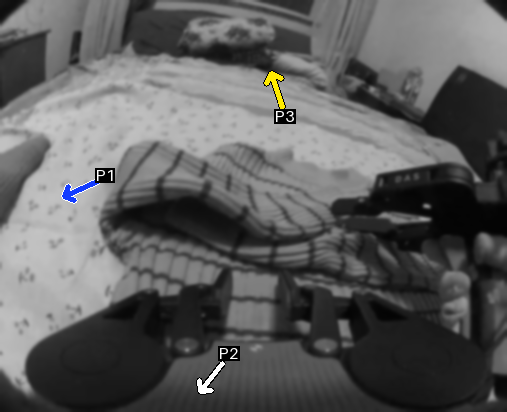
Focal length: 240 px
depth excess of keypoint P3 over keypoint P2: 129.0 centimeters
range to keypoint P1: 17.2 centimeters
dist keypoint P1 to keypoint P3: 152.1 centimeters
